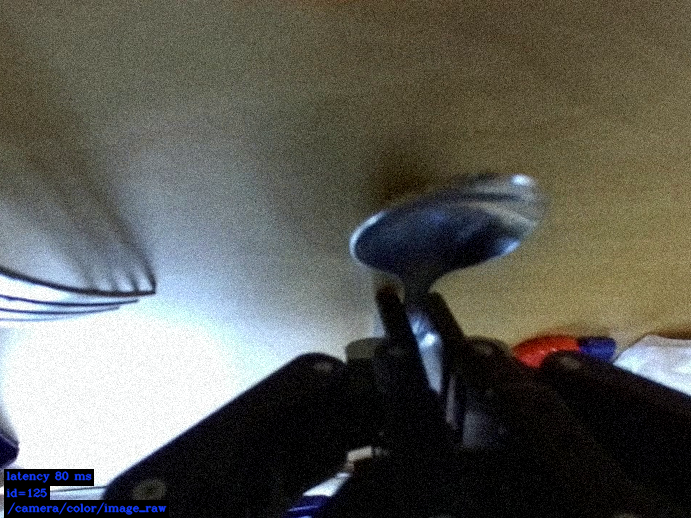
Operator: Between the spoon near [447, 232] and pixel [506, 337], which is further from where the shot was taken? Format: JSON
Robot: {"answer": "pixel [506, 337]"}
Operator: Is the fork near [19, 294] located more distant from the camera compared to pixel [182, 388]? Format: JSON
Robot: {"answer": false}
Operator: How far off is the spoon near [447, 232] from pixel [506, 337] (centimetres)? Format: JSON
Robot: {"answer_cm": 10.6}
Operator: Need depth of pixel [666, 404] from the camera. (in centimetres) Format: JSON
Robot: {"answer_cm": 10.8}
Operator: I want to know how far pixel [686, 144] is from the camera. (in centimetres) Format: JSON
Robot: {"answer_cm": 12.8}
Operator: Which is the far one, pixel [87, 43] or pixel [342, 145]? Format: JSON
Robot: {"answer": "pixel [342, 145]"}
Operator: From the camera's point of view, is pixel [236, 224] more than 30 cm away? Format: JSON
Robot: {"answer": false}
